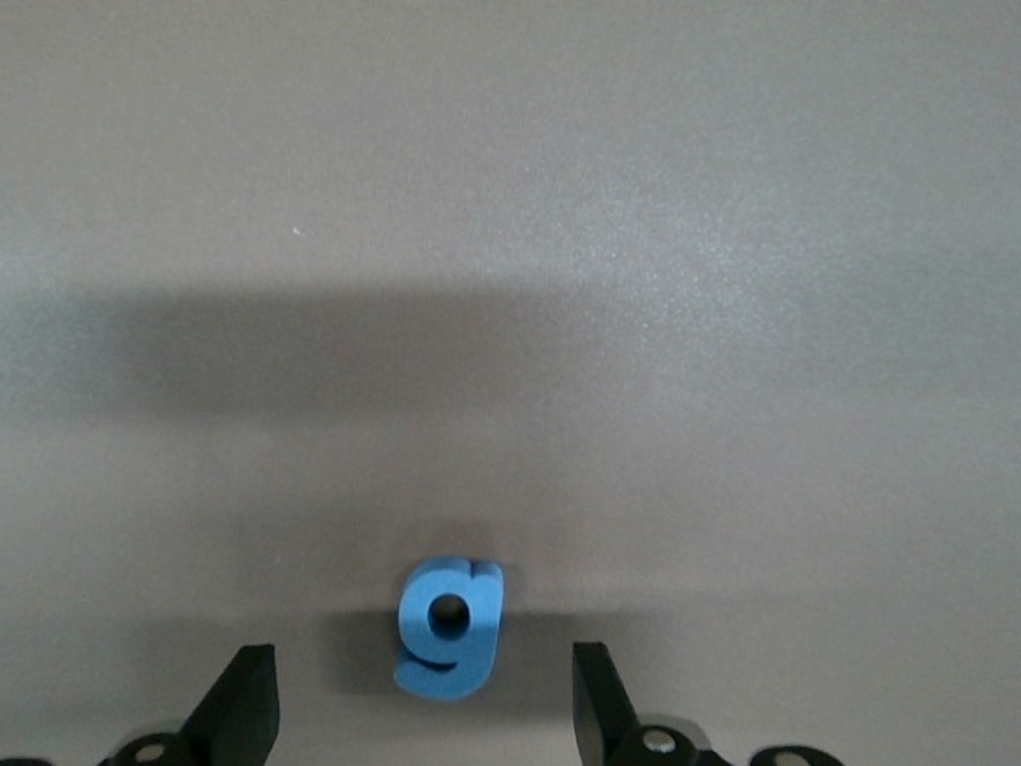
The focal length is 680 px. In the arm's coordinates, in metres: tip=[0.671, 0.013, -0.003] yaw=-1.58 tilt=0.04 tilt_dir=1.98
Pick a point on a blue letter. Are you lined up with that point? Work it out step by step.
Blue letter: at (450, 610)
Spot straight below the gripper: (423, 671)
Gap right in the picture ~ 0.006 m
Gap up in the picture ~ 0.014 m
Picture right, in the arm's axes = (cos(yaw), sin(yaw)) = (cos(-1.58), sin(-1.58)) = (-0.009, -1.000)
Picture up, in the arm's axes = (-sin(yaw), cos(yaw)) = (1.000, -0.009)
Move = gap right * picture right + gap up * picture up = 0.006 * (-0.009, -1.000) + 0.014 * (1.000, -0.009) = (0.014, -0.006) m
Target = tip + move = (0.671, 0.013) + (0.014, -0.006) = (0.685, 0.007) m
Distance to move = sqrt(0.014**2 + (-0.006)**2) = 0.015 m
Lined up (within 0.02 m)? 0.015 < 0.02, so yes
